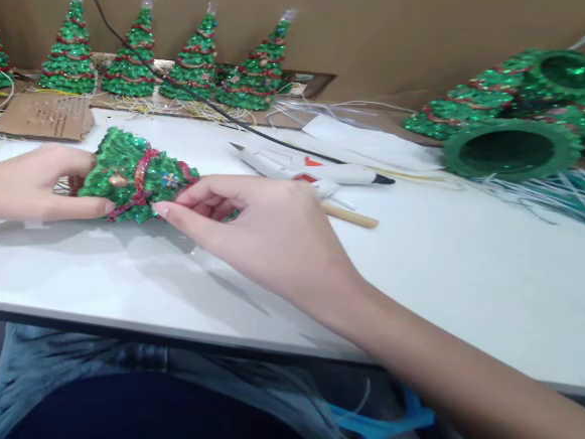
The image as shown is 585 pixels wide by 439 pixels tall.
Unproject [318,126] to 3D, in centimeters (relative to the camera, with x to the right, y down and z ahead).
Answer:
(4.4, -18.8, 57.6)

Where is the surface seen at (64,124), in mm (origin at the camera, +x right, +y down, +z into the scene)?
(-252, -155, 325)

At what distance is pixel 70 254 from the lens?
0.677ft

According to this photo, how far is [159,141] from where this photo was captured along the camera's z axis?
40.4cm

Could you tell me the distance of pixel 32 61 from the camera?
0.427m

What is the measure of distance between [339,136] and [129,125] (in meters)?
0.306

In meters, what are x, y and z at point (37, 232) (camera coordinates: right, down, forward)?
(-0.179, 0.022, 0.205)

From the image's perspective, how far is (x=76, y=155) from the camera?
6.97 inches

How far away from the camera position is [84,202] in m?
0.173

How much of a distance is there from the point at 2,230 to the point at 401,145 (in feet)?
1.836

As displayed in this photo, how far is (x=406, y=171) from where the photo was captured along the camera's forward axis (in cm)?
53.8

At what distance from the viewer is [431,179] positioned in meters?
0.540

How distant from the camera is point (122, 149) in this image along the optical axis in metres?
0.200

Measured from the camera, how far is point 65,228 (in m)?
0.222
